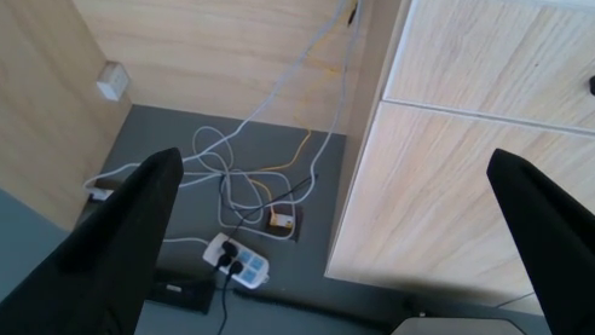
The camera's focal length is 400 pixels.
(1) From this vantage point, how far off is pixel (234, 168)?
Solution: 115.5 cm
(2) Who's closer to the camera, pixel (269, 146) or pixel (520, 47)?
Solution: Pixel (520, 47)
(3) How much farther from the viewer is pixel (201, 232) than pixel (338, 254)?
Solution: 26.6 cm
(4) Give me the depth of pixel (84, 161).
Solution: 107.4 cm
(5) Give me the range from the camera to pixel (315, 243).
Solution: 106.8 cm
